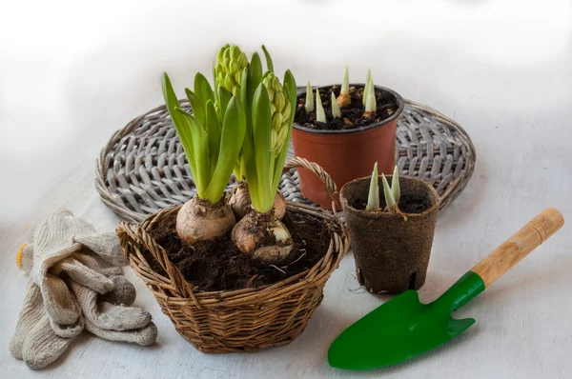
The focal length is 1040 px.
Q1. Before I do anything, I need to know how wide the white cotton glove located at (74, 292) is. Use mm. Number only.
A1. 100

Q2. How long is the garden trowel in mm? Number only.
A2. 242

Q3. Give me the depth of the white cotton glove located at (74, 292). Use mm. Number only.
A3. 984

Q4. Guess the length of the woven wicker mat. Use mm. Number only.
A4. 445

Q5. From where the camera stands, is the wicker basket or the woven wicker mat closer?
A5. wicker basket

